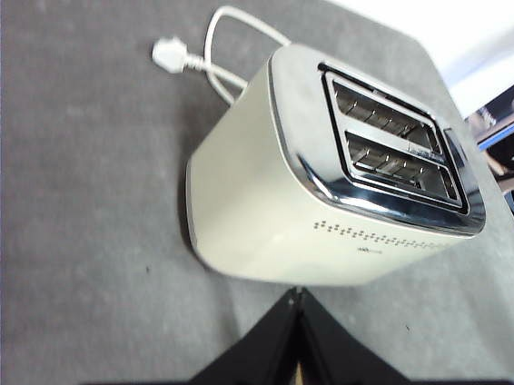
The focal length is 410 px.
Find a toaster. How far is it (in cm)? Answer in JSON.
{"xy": [330, 181], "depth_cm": 27.6}
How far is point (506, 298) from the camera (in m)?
0.753
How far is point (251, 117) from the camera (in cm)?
31.3
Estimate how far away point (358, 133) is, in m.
0.327
